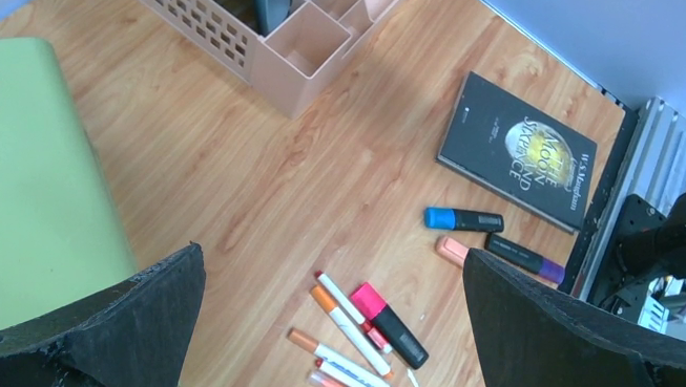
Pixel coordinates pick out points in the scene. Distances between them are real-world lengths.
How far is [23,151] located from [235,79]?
0.301 metres

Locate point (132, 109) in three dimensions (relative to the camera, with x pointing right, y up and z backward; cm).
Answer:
(-23.1, 9.2, -49.7)

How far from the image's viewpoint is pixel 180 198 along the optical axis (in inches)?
18.86

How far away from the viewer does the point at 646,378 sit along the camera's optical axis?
63 mm

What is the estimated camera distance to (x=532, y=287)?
0.106 meters

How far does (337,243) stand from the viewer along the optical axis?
1.680 feet

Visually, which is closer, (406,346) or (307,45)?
(406,346)

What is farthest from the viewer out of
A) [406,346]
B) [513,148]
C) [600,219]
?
[600,219]

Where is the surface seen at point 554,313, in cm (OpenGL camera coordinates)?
(4.3, -2.4, -9.2)

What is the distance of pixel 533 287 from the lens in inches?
4.19

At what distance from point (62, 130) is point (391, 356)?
0.372 meters

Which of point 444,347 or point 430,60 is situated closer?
point 444,347

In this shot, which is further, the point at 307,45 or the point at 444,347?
the point at 307,45

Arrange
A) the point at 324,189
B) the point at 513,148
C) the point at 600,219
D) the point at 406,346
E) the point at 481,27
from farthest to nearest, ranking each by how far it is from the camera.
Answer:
the point at 481,27, the point at 600,219, the point at 513,148, the point at 324,189, the point at 406,346

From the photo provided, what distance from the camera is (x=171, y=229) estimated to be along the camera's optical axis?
1.529 feet

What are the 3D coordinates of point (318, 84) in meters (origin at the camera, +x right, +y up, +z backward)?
(-0.028, 0.126, -0.529)

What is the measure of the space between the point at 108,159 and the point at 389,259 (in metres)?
0.323

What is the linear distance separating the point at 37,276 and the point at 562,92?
70.9 cm

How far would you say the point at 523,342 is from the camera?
0.336 feet

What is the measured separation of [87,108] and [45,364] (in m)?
0.490

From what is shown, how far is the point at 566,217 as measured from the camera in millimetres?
598

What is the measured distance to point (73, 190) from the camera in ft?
0.917

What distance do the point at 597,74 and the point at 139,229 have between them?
0.767 m
